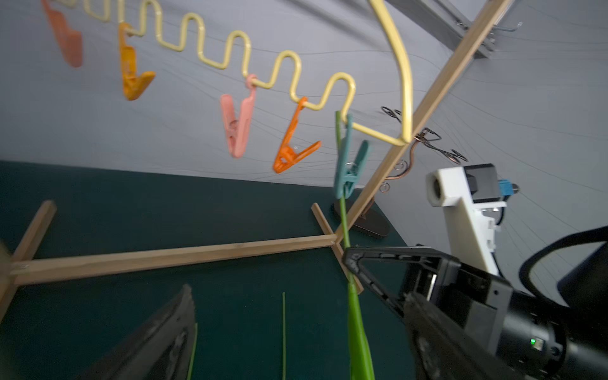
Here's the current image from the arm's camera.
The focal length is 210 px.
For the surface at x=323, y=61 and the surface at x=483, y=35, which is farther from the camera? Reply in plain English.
The surface at x=323, y=61.

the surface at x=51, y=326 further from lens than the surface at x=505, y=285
yes

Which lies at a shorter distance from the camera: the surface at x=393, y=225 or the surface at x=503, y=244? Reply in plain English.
The surface at x=503, y=244 is closest.

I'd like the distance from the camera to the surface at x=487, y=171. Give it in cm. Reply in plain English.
Somewhere near 17.6 centimeters.

